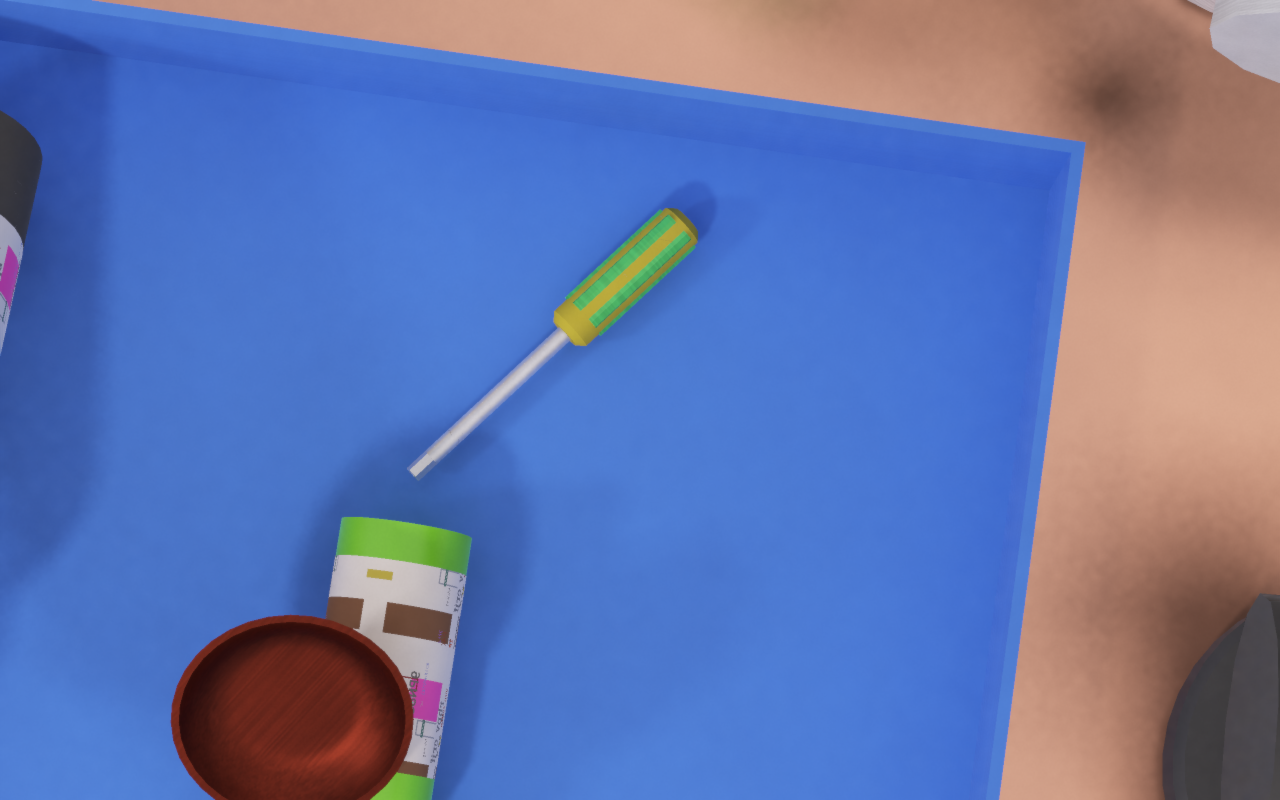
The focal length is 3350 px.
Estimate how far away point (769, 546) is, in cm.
133.5
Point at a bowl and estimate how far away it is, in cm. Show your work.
Position in the image: (292, 713)
Edges: (172, 707), (412, 707)
Size in the image = 412 - 172 = 240 px
True size ≈ 8.9 cm
Depth = focal length · true size / size in the image = 3350 · 8.9 / 240 = 124.2 cm
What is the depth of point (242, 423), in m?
1.34
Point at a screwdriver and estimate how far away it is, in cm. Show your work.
Position in the image: (584, 314)
Edges: (413, 474), (687, 219)
Size in the image = √((687 - 413)² + (474 - 219)²) = 374 px
True size ≈ 14.9 cm
Depth = focal length · true size / size in the image = 3350 · 14.9 / 374 = 133.5 cm
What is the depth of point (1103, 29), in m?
1.37
